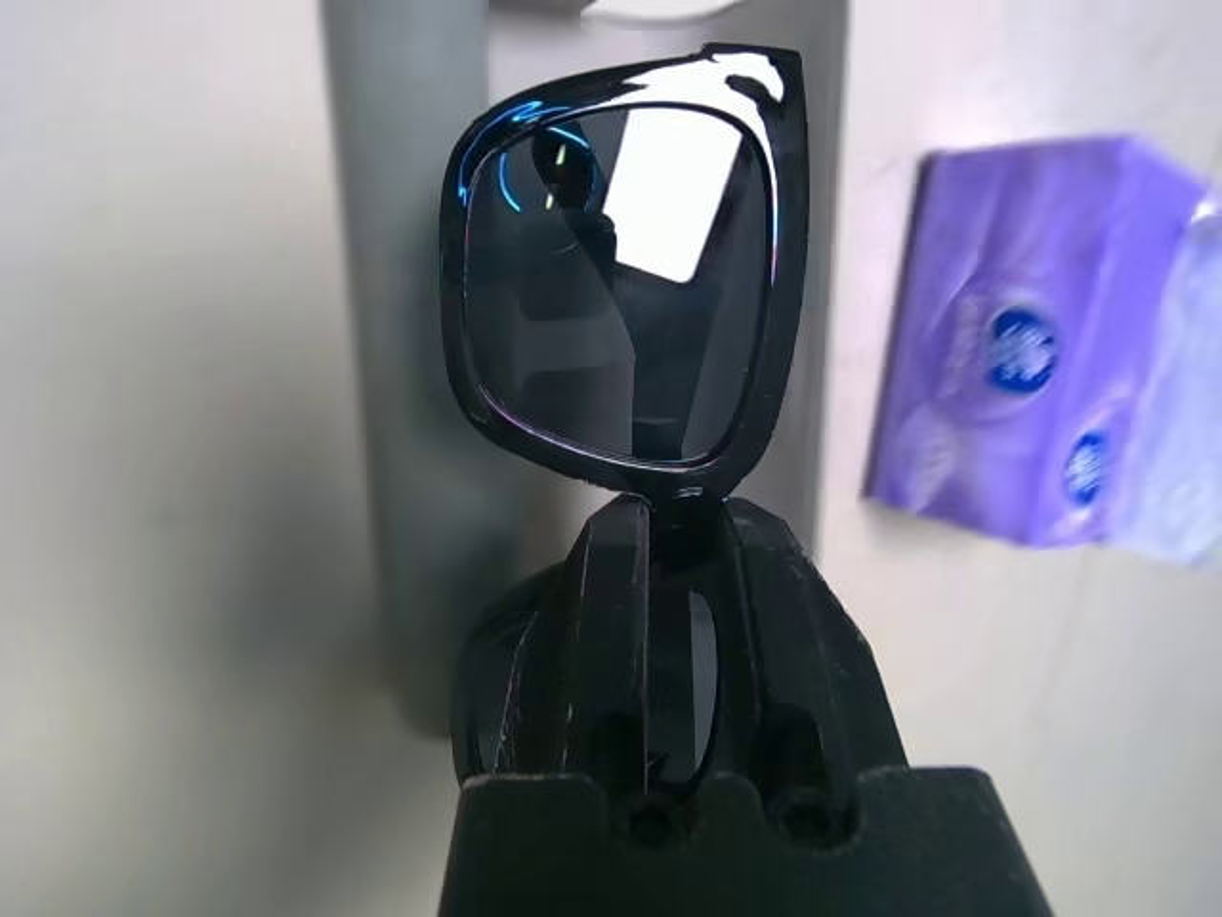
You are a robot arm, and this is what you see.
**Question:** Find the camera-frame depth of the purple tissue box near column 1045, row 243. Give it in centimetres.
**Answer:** Approximately 21.5cm

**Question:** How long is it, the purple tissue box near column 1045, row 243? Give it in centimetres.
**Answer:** Approximately 11.4cm

